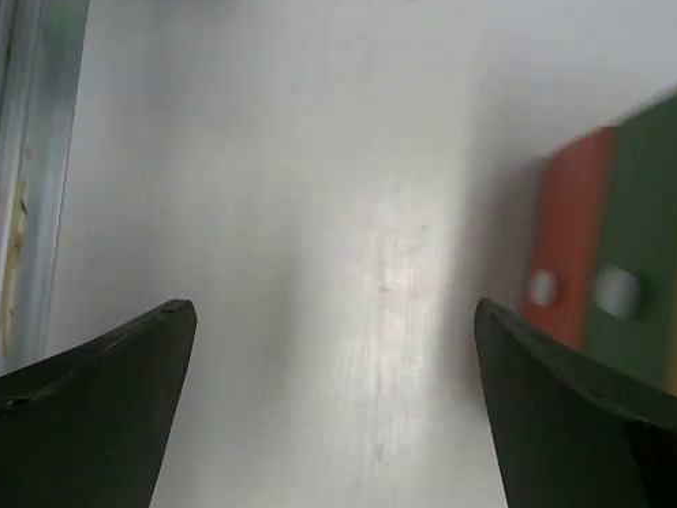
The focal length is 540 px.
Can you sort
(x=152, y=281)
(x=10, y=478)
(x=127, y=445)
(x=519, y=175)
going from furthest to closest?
(x=519, y=175), (x=152, y=281), (x=127, y=445), (x=10, y=478)

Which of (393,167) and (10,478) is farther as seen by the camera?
(393,167)

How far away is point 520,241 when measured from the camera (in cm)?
34.8

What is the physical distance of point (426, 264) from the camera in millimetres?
342

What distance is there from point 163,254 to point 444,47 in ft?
0.736

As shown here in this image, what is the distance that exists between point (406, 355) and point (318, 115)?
16.2cm

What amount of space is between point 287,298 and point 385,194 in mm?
90

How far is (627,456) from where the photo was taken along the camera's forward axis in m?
0.068

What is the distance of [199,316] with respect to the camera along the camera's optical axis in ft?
1.077

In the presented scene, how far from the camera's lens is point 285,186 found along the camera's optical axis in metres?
0.337

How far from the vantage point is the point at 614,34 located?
1.183 ft

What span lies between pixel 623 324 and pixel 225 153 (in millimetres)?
242

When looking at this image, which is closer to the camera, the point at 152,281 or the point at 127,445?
the point at 127,445

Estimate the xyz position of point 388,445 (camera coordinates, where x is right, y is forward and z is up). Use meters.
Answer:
(0.031, 0.334, -0.120)

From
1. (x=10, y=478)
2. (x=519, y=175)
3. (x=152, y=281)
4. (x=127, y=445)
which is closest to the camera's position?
(x=10, y=478)

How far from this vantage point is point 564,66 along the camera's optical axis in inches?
14.03

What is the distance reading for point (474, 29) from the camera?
0.352m

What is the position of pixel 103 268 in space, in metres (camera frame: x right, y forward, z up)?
(-0.142, 0.325, -0.009)

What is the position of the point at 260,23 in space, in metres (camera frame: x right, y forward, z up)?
(-0.050, 0.340, 0.146)

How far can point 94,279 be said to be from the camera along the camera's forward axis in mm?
325

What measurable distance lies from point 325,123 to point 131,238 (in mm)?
139

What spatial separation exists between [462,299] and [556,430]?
10.00 inches

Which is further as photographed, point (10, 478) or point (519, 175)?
point (519, 175)
